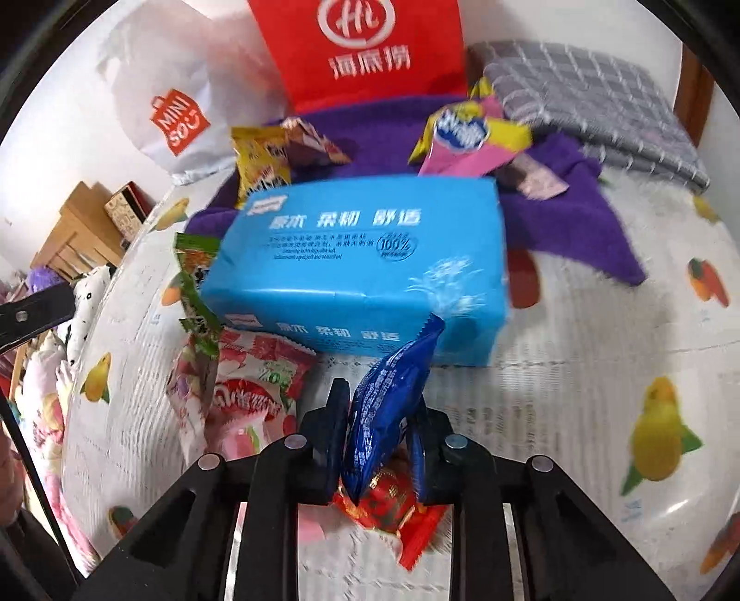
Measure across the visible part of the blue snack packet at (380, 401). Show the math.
Physical size ~ 2.0 cm
Edges: (356, 389), (408, 416)
Size in pixels = sqrt((408 - 356)**2 + (416 - 389)**2) = 59 px
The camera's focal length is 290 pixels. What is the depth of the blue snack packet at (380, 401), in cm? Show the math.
Distance = focal length * physical size / size in pixels = 290 * 2.0 / 59 = 9.8 cm
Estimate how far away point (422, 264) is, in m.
0.108
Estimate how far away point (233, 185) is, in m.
0.238
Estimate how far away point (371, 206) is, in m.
0.129
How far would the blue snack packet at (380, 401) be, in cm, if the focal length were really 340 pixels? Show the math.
Distance = focal length * physical size / size in pixels = 340 * 2.0 / 59 = 11.5 cm
